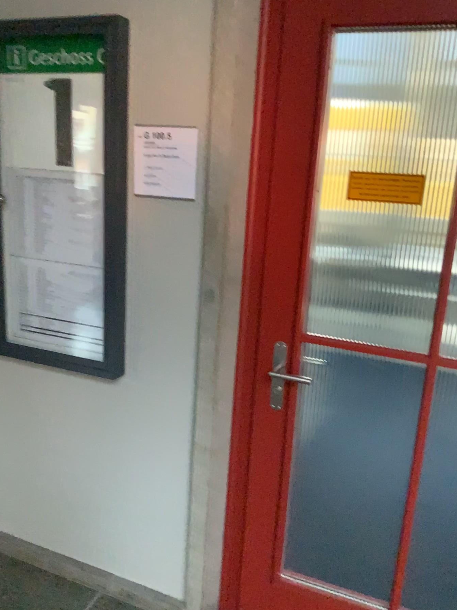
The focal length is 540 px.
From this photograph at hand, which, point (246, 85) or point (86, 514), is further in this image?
point (86, 514)

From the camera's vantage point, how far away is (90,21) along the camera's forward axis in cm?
159

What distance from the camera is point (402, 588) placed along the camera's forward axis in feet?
5.74

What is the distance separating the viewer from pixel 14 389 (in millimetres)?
2087

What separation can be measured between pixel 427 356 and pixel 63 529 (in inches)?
60.9

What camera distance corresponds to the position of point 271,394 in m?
1.75

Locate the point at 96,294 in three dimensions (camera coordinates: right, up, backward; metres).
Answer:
(-0.45, 0.03, -1.83)

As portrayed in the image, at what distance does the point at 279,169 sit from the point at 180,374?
729 millimetres

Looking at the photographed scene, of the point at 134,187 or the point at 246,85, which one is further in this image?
the point at 134,187

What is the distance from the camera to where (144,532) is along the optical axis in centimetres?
200

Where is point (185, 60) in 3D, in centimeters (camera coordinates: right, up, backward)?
(-13, 71, -155)

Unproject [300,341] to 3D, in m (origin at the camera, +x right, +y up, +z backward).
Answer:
(0.22, -0.11, -1.68)

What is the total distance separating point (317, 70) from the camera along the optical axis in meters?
1.47

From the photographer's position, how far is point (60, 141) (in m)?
1.75

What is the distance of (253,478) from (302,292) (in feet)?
2.21

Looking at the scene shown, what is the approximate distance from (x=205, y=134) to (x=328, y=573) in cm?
148

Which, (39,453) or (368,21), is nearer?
(368,21)

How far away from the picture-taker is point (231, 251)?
5.33ft

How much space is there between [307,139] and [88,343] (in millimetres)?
1007

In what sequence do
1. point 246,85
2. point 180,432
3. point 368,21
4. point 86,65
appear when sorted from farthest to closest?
point 180,432, point 86,65, point 246,85, point 368,21

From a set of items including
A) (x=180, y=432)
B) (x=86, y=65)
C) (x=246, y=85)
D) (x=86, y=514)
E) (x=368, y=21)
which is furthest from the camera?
(x=86, y=514)

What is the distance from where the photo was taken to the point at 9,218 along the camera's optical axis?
1.89 m

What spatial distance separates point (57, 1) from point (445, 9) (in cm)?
114
